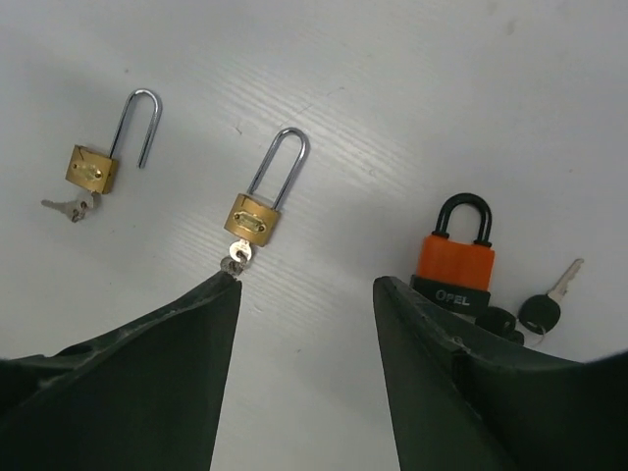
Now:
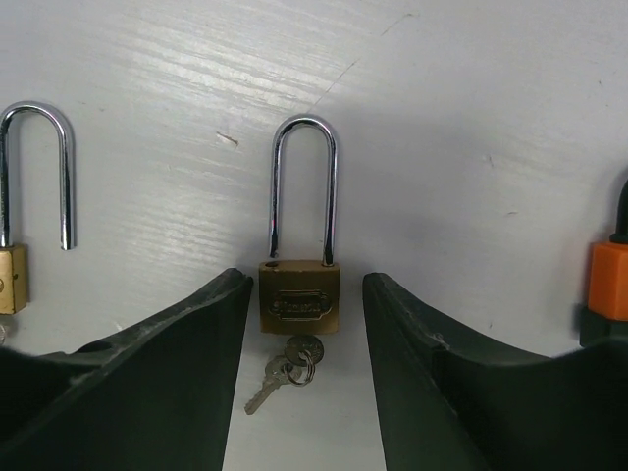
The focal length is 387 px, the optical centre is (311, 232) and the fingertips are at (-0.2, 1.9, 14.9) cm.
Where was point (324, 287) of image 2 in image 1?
[266, 219]
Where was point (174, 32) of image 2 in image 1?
[223, 71]
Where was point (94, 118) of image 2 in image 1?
[174, 105]
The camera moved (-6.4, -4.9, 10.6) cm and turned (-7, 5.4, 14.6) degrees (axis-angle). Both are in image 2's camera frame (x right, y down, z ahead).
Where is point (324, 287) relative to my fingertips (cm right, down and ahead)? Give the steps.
Same point in image 1: (266, 219)
Lens distortion: small
Corrected for the turn = (266, 219) rotated by (7, -5.4, -14.6) degrees = (220, 188)
Disparity in x = 220 − 324 = -104 px
Pixels from centre = 220 − 311 = -91 px
Depth = (focal length × move right − pixels from centre × move ahead) / disparity = (387 × (-6.4) − (-91) × 10.6) / (-104) = (-2476.8 − (-964.6)) / (-104) = -1512.2 / (-104) = 14.5 cm
Right of the camera = (x − centre x) × depth / focal length = (324 − 311) × 14.5 / 387 = 0.5 cm
Down from the camera = (y − centre y) × depth / focal length = (287 − 232) × 14.5 / 387 = 2.1 cm
From the fingertips = (right, down, depth) − fingertips = (0.5, 2.1, 14.5) − (-0.2, 1.9, 14.9) = (0.7, 0.2, -0.4) cm
Between the fingers? yes
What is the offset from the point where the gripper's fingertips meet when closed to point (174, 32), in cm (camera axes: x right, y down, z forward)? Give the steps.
Same point in image 1: (223, 71)
Lens distortion: small
Corrected for the turn = (223, 71) rotated by (7, -5.4, -14.6) degrees = (129, 42)
Disparity in x = 129 − 174 = -45 px
Pixels from centre = 129 − 311 = -182 px
Depth = (focal length × move right − pixels from centre × move ahead) / disparity = (387 × (-6.4) − (-182) × 10.6) / (-45) = (-2476.8 − (-1929.2)) / (-45) = -547.6 / (-45) = 12.2 cm
Right of the camera = (x − centre x) × depth / focal length = (174 − 311) × 12.2 / 387 = -4.3 cm
Down from the camera = (y − centre y) × depth / focal length = (32 − 232) × 12.2 / 387 = -6.3 cm
From the fingertips = (right, down, depth) − fingertips = (-4.3, -6.3, 12.2) − (-0.2, 1.9, 14.9) = (-4.1, -8.2, -2.7) cm
Between the fingers? no
